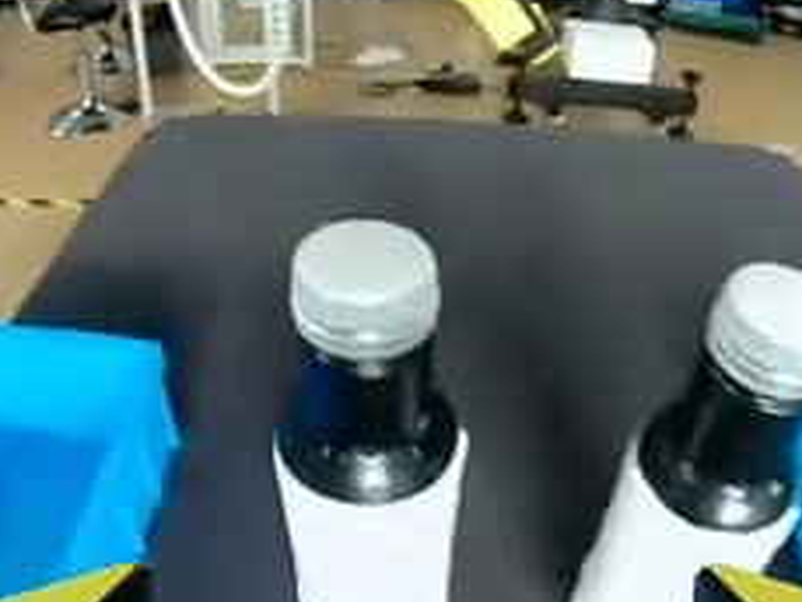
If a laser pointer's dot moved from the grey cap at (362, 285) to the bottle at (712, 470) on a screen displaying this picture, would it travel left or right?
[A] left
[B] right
B
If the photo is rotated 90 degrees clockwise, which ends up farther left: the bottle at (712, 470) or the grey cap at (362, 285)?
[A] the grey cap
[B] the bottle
B
